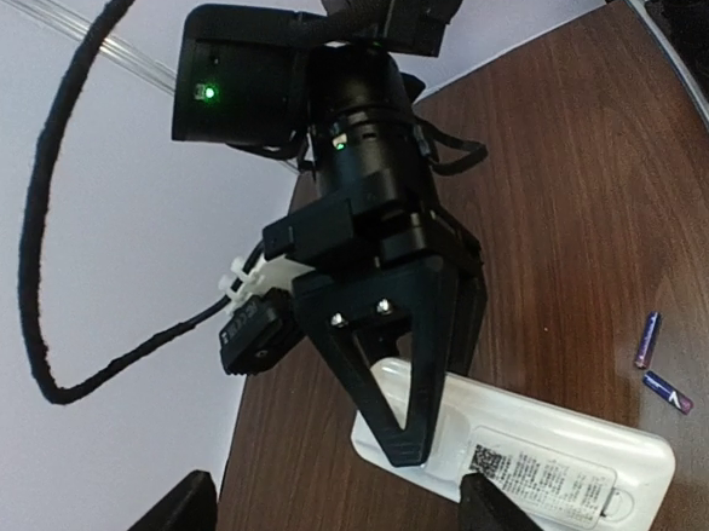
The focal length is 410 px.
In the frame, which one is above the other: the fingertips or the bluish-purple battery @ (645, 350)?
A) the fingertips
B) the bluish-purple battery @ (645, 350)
B)
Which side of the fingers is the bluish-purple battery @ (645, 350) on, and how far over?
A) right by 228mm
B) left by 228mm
A)
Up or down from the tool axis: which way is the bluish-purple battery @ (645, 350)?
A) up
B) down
B)
